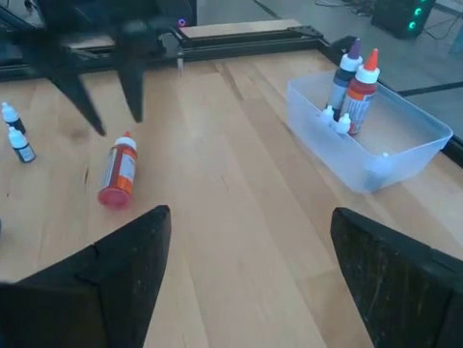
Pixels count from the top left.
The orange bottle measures 3.1 cm across.
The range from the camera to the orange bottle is 34.9 cm.
